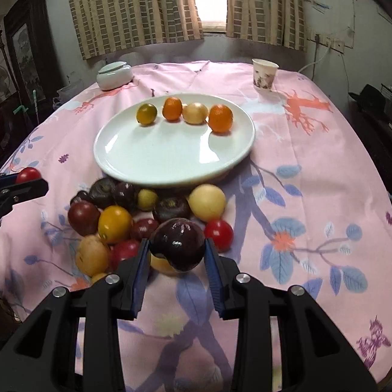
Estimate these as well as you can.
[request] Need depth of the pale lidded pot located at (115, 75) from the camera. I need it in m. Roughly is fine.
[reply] 0.51
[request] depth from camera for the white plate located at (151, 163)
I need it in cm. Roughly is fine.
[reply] 26
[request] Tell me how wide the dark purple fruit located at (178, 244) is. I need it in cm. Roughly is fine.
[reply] 3
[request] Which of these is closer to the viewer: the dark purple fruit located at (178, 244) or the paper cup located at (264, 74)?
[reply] dark purple fruit
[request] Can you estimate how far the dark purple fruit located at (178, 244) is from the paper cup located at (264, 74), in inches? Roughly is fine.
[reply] 19
